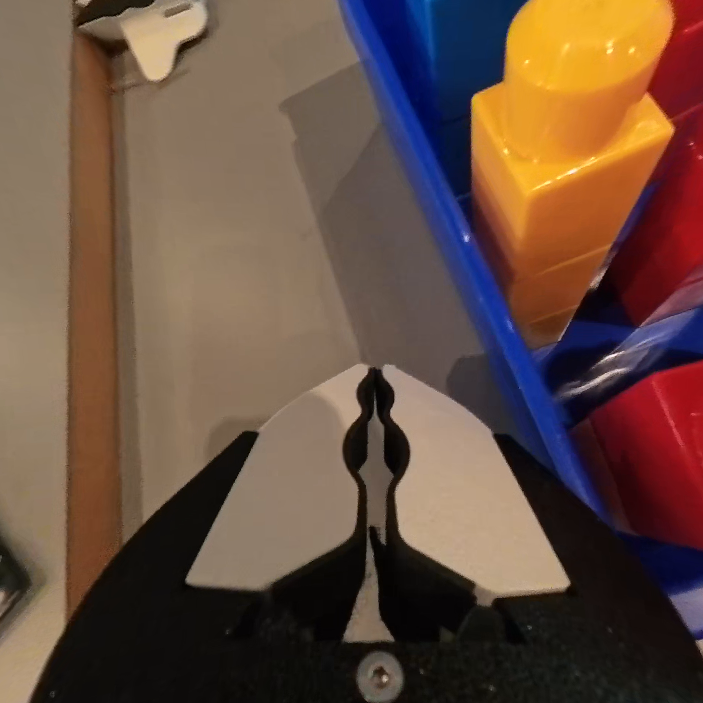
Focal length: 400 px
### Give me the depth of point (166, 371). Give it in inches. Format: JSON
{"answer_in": 9.6}

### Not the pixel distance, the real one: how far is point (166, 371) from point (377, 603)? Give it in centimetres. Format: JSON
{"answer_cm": 17.3}

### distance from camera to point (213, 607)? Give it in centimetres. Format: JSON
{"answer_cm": 5.8}

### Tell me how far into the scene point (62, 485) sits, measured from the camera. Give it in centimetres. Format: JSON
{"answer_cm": 19.9}

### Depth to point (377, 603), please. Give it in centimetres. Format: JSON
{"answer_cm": 16.8}

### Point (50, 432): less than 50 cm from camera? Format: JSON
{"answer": true}

